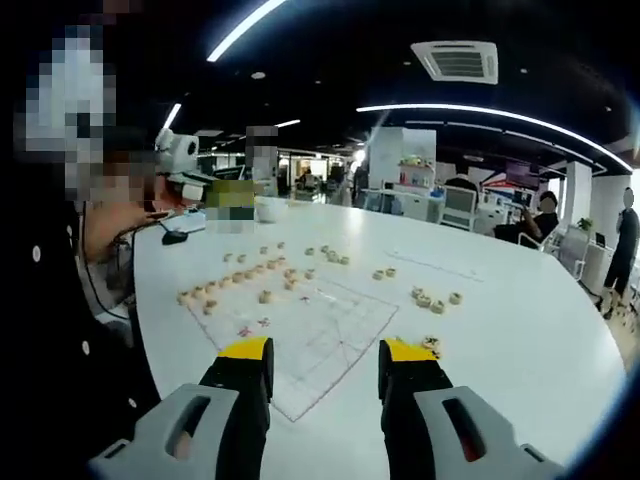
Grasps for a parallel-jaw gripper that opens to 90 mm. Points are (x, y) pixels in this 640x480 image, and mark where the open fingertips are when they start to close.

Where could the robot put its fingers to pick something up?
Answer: [[199, 303], [223, 314]]

